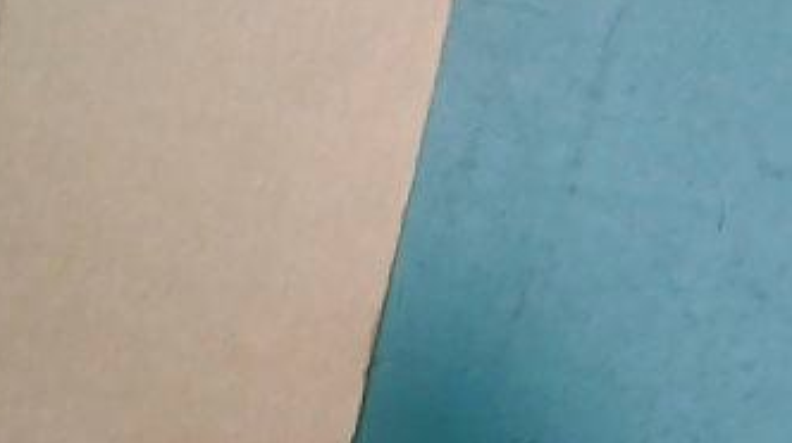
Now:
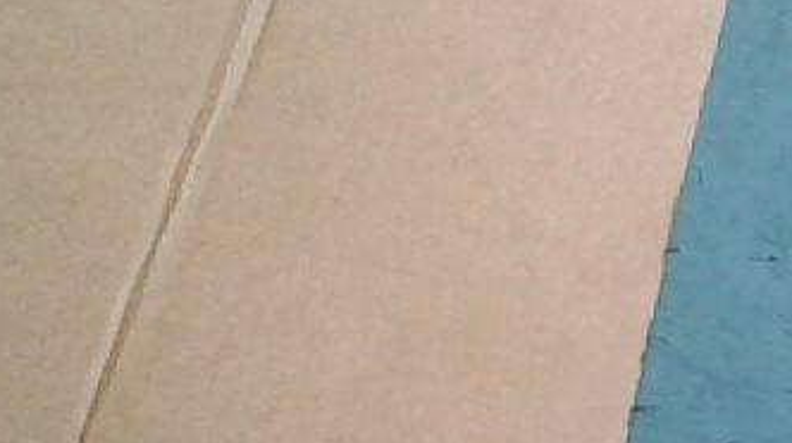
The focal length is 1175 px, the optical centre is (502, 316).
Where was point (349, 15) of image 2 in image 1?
[55, 137]
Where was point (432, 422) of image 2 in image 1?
out of view
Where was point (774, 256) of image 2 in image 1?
[462, 371]
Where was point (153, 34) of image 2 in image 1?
out of view
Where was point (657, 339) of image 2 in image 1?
out of view
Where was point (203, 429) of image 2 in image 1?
out of view
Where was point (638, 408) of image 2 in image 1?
out of view
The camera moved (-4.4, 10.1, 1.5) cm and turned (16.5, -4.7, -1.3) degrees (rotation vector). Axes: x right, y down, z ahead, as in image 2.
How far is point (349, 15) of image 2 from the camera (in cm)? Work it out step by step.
Same point in image 1: (55, 137)
Lens distortion: small
Without the rotation = (55, 137) rotated by (-16.5, 4.7, 1.3) degrees = (164, 469)
Disparity in y = 469 - 15 = 454 px
Pixels from centre = 469 - 316 = 153 px
Depth = (focal length * move down - pixels from centre * move ahead) / disparity = (1175 * 10.1 - 153 * 1.5) / 454 = (11867.5 - 229.5) / 454 = 11638 / 454 = 25.6 cm
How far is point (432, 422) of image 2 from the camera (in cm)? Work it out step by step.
Same point in image 1: out of view, so can't triangulate
Depth by eye ~ 23.3 cm
